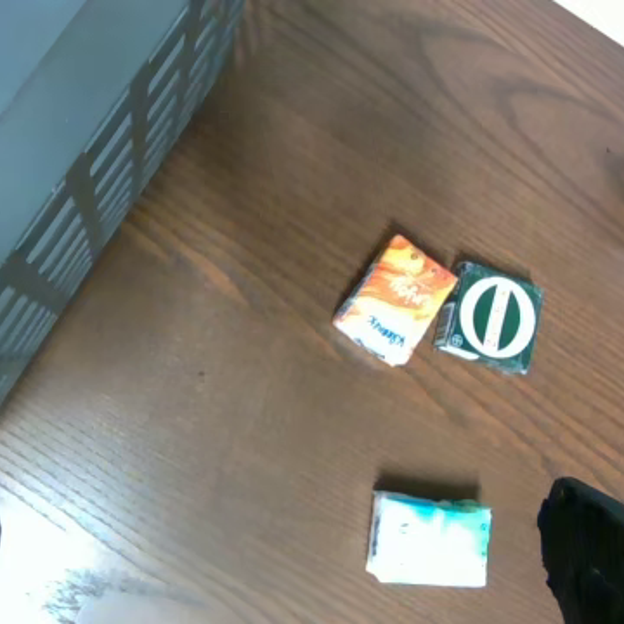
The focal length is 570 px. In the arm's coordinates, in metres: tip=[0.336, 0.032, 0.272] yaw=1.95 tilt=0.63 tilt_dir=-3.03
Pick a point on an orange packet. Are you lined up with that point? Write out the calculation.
Orange packet: at (389, 311)
Spot straight below the gripper: (180, 428)
Gap right in the picture ≈ 0.131 m
Gap up in the picture ≈ 0.077 m
Picture right, in the arm's axes = (cos(yaw), sin(yaw)) = (cos(1.95), sin(1.95)) = (-0.370, 0.929)
Picture up, in the arm's axes = (-sin(yaw), cos(yaw)) = (-0.929, -0.370)
Move = gap right × picture right + gap up × picture up = 0.131 × (-0.370, 0.929) + 0.077 × (-0.929, -0.370) = (-0.120, 0.093) m
Goal = tip + move = (0.336, 0.032) + (-0.120, 0.093) = (0.216, 0.125) m
Length of the move = √((-0.120)² + 0.093²) = 0.152 m
Lined up (within 0.02 m)? 0.152 ≥ 0.02, so no
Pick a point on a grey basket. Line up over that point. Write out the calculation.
Grey basket: at (58, 165)
Spot straight below the gripper: (180, 428)
Gap right in the picture ≈ -0.051 m
Gap up in the picture ≈ 0.091 m
Picture right, in the arm's axes = (cos(yaw), sin(yaw)) = (cos(1.95), sin(1.95)) = (-0.370, 0.929)
Picture up, in the arm's axes = (-sin(yaw), cos(yaw)) = (-0.929, -0.370)
Move = gap right × picture right + gap up × picture up = -0.051 × (-0.370, 0.929) + 0.091 × (-0.929, -0.370) = (-0.066, -0.081) m
Goal = tip + move = (0.336, 0.032) + (-0.066, -0.081) = (0.270, -0.049) m
Length of the move = √((-0.066)² + (-0.081)²) = 0.104 m
Already lined up (within 0.02 m)? 0.104 ≥ 0.02, so no
